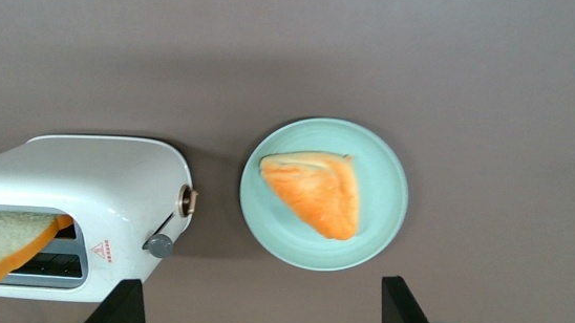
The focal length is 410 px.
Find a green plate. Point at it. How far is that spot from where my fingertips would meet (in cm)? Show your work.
Where the fingertips would meet: at (266, 276), depth ≈ 15.5 cm
Green plate: at (277, 228), depth ≈ 51.9 cm
Forward = object depth - fingertip depth = 51.9 - 15.5 = 36.4 cm
Right of the fingertips ≈ -0.9 cm
Down from the fingertips ≈ 6.3 cm
Straight-line distance = √(forward² + right² + down²) = √(36.4² + (-0.9)² + 6.3²) = 37.0 cm
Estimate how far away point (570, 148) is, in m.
0.464
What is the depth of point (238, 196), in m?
0.522
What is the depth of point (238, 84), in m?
0.481
